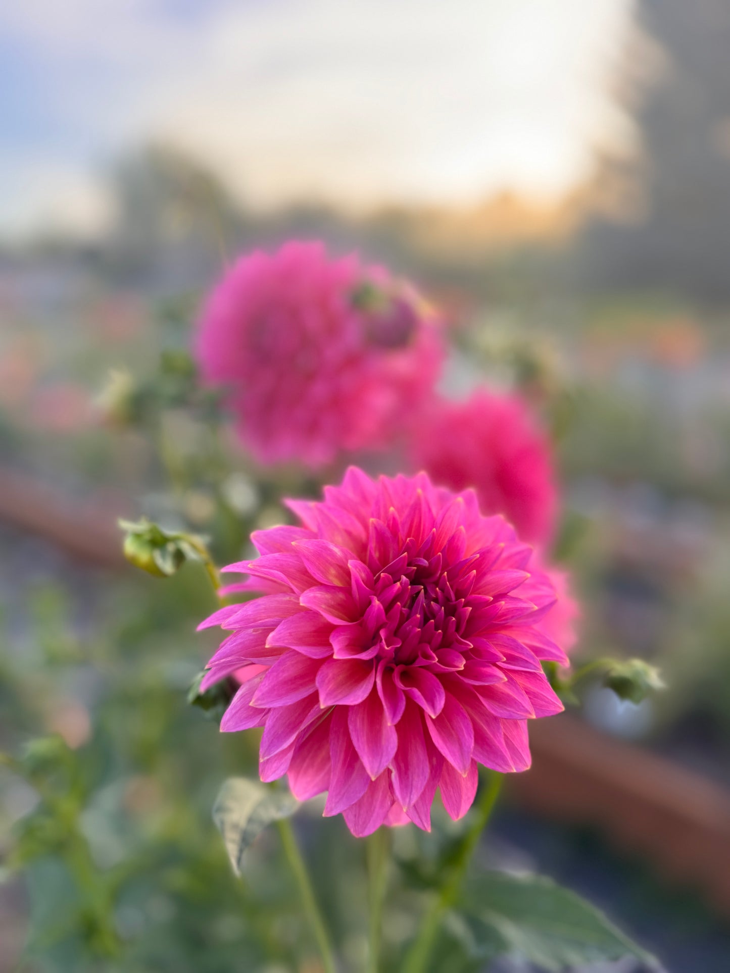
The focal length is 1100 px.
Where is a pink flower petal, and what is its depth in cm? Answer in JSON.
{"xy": [344, 768], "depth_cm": 36.0}
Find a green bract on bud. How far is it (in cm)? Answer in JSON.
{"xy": [159, 548], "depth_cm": 42.0}
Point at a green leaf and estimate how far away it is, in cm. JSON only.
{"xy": [247, 813], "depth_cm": 41.6}
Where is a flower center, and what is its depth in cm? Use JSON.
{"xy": [422, 612], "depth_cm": 37.8}
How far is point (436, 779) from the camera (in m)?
0.362
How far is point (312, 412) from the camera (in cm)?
59.9
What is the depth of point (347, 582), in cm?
37.7
